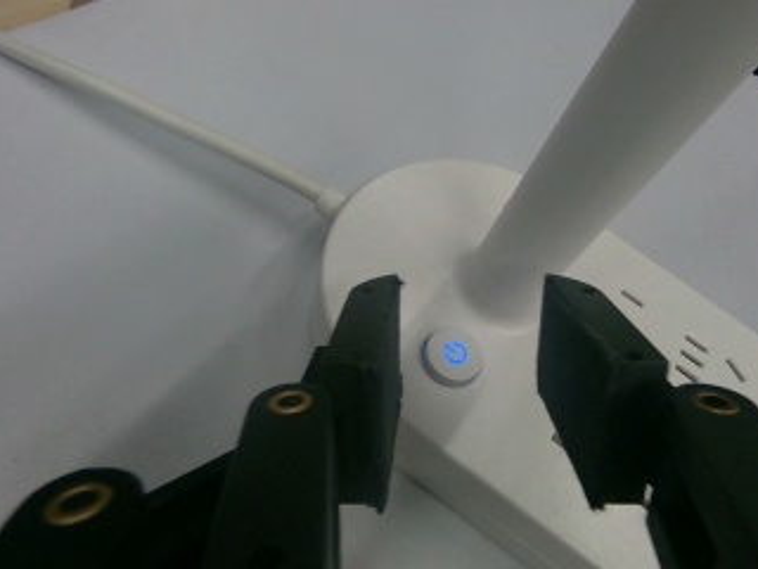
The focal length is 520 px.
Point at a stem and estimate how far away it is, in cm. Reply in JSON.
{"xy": [633, 131], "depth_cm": 9.0}
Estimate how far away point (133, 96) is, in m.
0.17
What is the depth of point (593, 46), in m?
0.29
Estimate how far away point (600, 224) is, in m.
0.11
